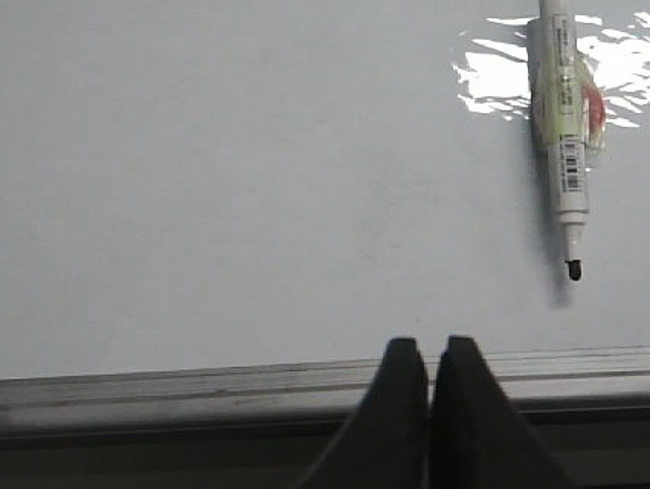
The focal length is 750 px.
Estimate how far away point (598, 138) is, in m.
0.325
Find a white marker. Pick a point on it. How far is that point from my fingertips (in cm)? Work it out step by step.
Where the fingertips would meet: at (427, 391), depth ≈ 11.6 cm
White marker: at (569, 109), depth ≈ 30.8 cm
Ahead = object depth − fingertip depth = 30.8 − 11.6 = 19.2 cm
Right of the fingertips ≈ 5.8 cm
Down from the fingertips ≈ -6.1 cm
Straight-line distance = √(ahead² + right² + down²) = √(19.2² + 5.8² + (-6.1)²) = 21.0 cm
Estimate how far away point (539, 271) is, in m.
0.306
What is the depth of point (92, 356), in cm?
29.6
